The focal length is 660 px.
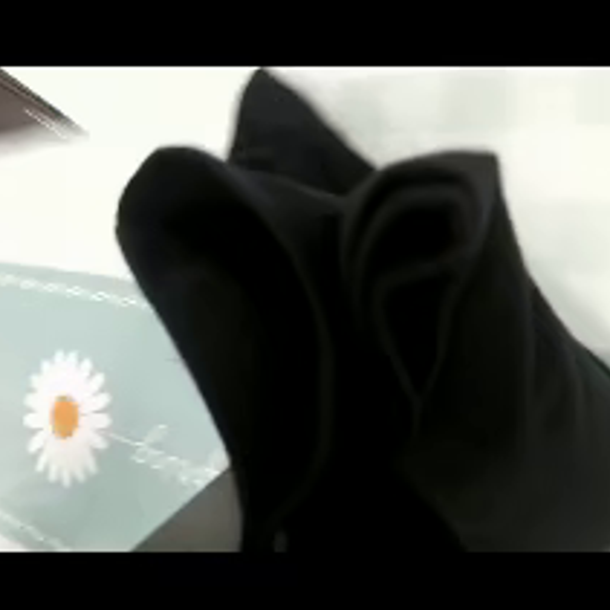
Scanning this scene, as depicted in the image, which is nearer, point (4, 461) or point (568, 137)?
point (568, 137)

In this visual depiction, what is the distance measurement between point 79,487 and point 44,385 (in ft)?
0.34

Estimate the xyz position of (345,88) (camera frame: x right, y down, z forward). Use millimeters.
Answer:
(28, -151, 475)

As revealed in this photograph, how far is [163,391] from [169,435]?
0.120 feet

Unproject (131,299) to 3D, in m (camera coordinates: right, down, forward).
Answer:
(-0.152, -0.005, 0.572)

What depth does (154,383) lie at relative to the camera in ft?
1.81

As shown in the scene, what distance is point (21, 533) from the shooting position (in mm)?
626

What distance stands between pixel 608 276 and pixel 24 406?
52.6 cm

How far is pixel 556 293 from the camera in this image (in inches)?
15.25

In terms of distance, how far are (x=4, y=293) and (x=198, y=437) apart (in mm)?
295

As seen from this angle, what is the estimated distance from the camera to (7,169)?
68.8 cm

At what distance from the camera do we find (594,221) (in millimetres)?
383

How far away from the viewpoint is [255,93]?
506 mm

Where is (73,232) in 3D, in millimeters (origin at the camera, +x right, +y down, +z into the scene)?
(-219, -69, 618)

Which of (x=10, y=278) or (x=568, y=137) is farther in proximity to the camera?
(x=10, y=278)

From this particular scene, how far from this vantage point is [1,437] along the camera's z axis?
651 millimetres

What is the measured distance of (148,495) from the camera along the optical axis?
0.55 meters

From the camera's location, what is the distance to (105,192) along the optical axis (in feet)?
1.96

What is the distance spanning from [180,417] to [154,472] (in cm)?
5.7

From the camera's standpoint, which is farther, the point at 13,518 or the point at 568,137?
the point at 13,518

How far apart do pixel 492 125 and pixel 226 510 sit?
340 millimetres
